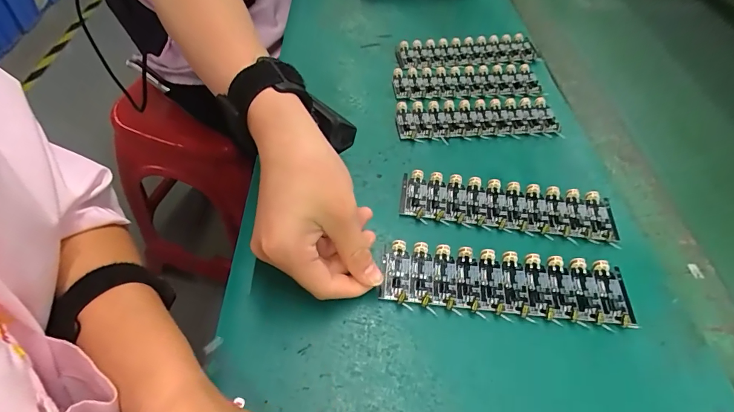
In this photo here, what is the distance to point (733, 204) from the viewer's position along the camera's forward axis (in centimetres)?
115.4

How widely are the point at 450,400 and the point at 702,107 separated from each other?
3.615 ft

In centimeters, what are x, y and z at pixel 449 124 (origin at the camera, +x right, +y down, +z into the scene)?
(7.8, -7.7, 37.7)

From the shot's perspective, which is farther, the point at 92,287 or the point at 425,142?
the point at 425,142

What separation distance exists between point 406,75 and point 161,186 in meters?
0.633

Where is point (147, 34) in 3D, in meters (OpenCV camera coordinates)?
(-0.336, -0.263, 0.611)

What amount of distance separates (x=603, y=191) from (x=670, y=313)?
0.106 m

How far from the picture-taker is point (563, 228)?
11.98 inches

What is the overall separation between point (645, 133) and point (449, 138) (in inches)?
35.63

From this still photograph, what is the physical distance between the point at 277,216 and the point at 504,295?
156mm

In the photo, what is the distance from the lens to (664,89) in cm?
89.8

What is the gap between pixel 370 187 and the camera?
0.328 m

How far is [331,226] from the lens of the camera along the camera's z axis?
9.23 inches

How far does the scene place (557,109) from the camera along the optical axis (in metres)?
0.405

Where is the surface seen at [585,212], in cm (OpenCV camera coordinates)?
(17.2, 0.5, 31.5)

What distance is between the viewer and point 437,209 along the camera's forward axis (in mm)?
310

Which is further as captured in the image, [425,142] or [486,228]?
[425,142]

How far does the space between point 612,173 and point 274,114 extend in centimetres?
29.7

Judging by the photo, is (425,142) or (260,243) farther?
(425,142)

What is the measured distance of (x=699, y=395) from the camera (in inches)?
8.99

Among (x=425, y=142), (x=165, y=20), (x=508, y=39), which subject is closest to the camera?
(x=165, y=20)

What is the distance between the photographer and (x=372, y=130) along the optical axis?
1.284ft

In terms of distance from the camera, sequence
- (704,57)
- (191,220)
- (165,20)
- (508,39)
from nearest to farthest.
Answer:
(165,20) → (508,39) → (704,57) → (191,220)
